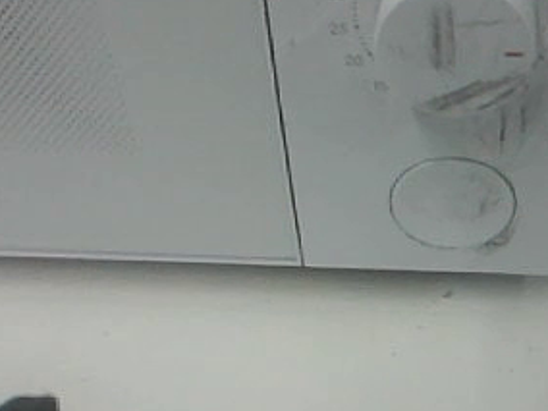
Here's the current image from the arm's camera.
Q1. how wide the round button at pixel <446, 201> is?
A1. Around 35 mm across.

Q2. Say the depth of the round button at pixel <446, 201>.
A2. 270 mm from the camera.

